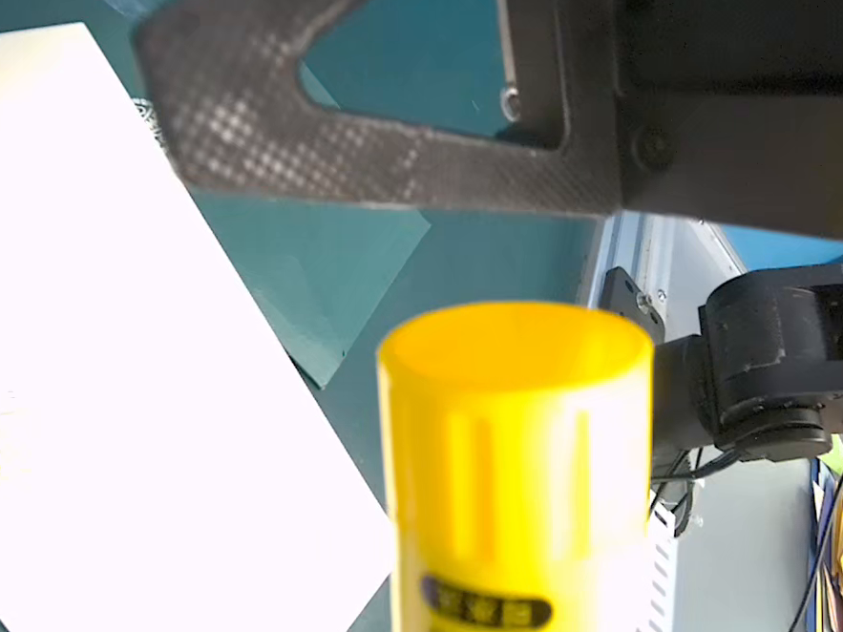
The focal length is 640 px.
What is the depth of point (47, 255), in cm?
19.5
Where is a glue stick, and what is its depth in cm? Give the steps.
Position in the image: (485, 604)
Opposite edges: (397, 546), (646, 546)
Apparent span = 646 - 397 = 249 px
Real span ≈ 2.5 cm
Distance = focal length × real span / apparent span = 640 × 2.5 / 249 = 6.4 cm
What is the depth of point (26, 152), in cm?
19.8
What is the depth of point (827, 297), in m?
0.34
